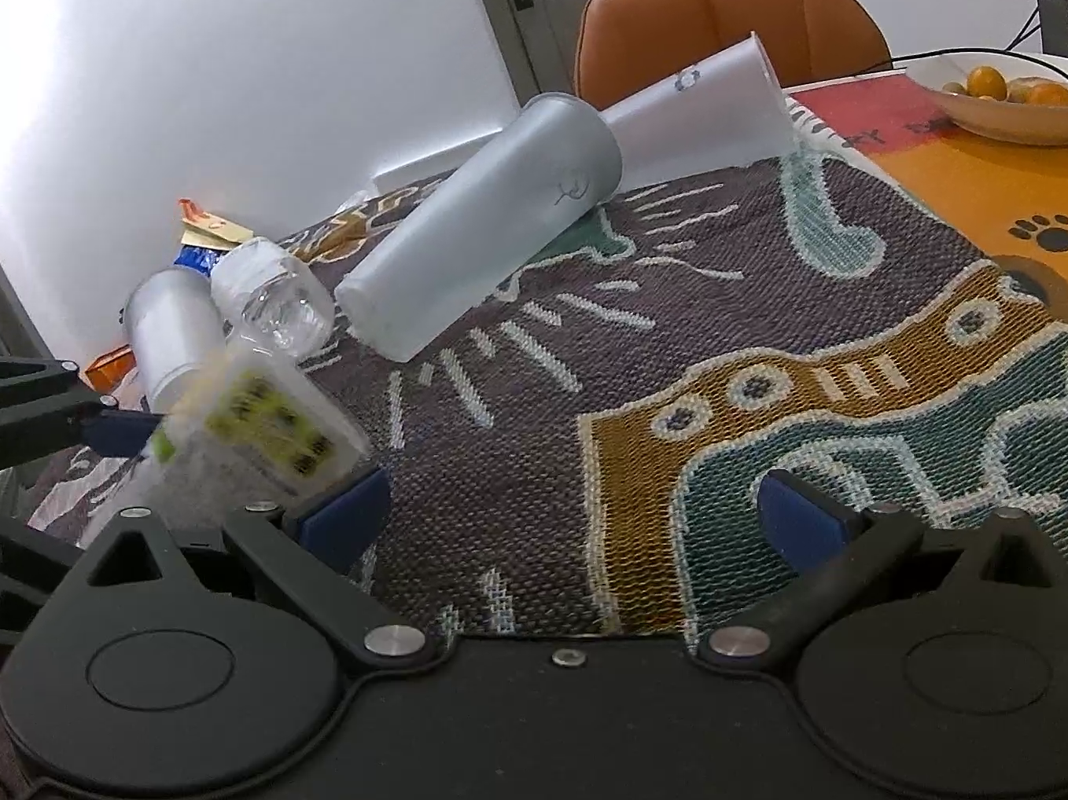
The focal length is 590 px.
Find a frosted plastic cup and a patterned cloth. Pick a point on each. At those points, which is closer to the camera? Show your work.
Frosted plastic cup: pixel (554, 162), depth: about 32.9 cm
Patterned cloth: pixel (576, 449), depth: about 20.2 cm
Depths: 20.2 < 32.9
Closer to the camera: patterned cloth
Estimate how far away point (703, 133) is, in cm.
34.5
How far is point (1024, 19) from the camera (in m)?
0.576
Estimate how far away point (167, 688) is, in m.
0.040
